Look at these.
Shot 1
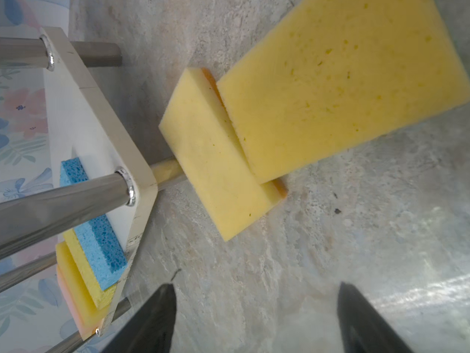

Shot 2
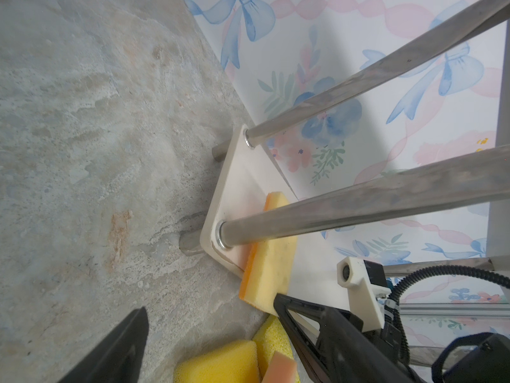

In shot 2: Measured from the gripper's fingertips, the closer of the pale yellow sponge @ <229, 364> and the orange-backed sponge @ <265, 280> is the orange-backed sponge.
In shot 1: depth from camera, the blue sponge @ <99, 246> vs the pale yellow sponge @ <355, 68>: farther
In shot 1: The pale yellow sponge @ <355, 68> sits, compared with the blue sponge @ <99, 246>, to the right in the photo.
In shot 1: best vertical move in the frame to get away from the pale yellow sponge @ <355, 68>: down
